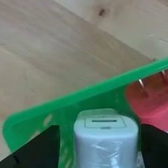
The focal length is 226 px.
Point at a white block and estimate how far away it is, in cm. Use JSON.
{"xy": [105, 156], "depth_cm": 9.6}
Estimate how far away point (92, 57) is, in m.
0.154
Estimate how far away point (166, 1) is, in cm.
14.3
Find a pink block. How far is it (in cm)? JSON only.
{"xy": [167, 103], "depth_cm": 11.4}
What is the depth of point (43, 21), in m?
0.148
